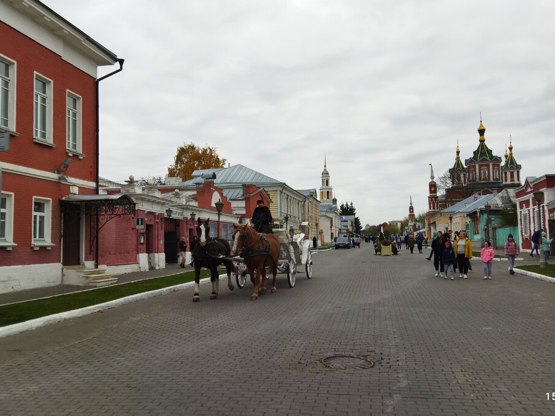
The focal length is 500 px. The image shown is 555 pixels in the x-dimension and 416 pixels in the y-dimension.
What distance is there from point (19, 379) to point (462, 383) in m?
5.01

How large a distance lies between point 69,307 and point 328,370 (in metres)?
7.63

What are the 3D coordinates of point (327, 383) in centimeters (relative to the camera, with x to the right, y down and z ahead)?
(53, 187, 530)

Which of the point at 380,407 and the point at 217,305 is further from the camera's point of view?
the point at 217,305

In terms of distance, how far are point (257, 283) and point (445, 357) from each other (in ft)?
22.9

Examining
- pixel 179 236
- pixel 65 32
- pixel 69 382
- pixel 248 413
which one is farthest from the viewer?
pixel 179 236

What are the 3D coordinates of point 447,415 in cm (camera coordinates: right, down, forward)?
(148, 181, 431)

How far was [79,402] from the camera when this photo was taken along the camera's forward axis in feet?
16.0

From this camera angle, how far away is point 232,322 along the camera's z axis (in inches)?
368

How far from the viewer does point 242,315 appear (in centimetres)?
1011

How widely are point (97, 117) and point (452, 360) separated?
56.2 ft

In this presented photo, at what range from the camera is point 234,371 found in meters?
5.84

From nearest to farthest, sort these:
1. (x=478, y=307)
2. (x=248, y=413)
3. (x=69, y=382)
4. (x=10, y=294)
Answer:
(x=248, y=413) → (x=69, y=382) → (x=478, y=307) → (x=10, y=294)

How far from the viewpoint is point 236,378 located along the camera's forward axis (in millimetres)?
5531

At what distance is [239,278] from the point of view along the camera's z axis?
51.1ft

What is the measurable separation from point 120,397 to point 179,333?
342cm

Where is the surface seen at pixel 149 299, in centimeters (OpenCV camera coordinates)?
(-343, 246, 1340)

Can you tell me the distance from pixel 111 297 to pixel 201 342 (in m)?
6.31

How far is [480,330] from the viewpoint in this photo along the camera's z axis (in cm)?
809

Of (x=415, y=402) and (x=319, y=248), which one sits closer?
(x=415, y=402)

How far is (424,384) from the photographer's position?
5.21m

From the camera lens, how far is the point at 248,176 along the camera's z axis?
58.1 m
